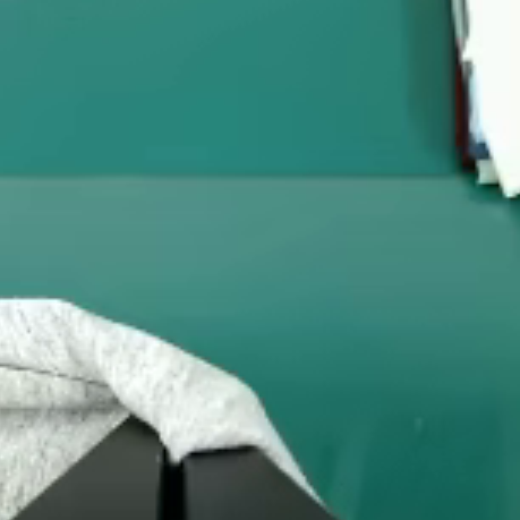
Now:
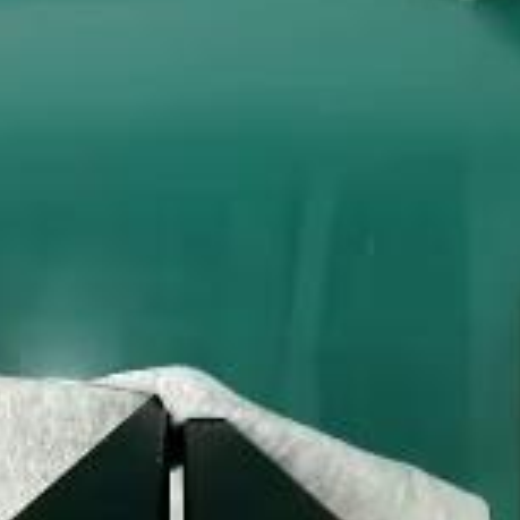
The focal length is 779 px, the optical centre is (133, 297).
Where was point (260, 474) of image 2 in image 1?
on the gripper
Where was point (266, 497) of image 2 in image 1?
on the gripper
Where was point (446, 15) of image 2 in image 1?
[492, 235]
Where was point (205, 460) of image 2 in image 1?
on the gripper
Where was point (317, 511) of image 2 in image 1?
on the gripper
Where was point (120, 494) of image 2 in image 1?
on the gripper
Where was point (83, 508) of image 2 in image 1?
on the gripper
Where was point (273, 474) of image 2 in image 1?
on the gripper
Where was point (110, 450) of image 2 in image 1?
on the gripper
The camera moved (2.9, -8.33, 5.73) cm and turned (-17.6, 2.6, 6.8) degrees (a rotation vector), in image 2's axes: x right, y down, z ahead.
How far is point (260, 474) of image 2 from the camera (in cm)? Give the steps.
Same point in image 1: it moves with the camera, so can't triangulate
Estimated depth ~ 12.2 cm
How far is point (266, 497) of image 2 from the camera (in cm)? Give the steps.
Same point in image 1: it moves with the camera, so can't triangulate
Estimated depth ~ 11.4 cm
